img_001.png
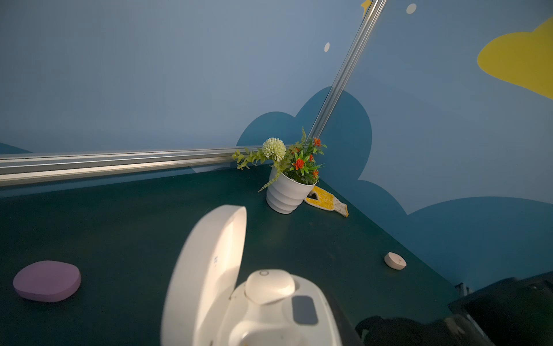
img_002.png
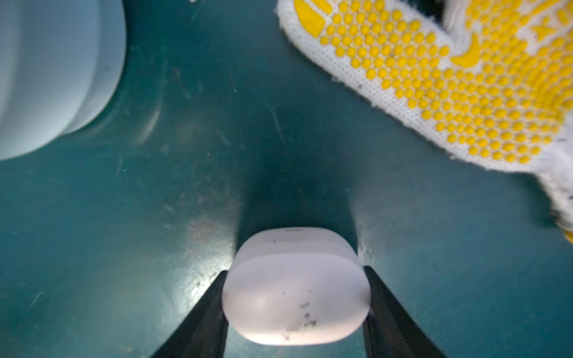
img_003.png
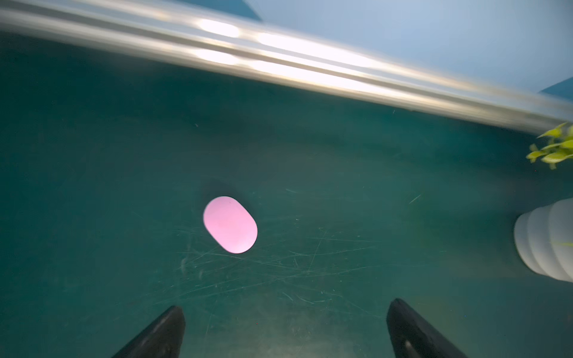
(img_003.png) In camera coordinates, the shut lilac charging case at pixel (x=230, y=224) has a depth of 20cm.
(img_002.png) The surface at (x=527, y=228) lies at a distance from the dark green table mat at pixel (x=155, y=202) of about 18cm.
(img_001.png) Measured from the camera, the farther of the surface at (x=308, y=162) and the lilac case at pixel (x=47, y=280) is the surface at (x=308, y=162).
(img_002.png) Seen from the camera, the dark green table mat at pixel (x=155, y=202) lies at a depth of 10cm.
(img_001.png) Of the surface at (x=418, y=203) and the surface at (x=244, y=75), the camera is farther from the surface at (x=418, y=203).
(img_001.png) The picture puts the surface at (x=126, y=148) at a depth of 40cm.
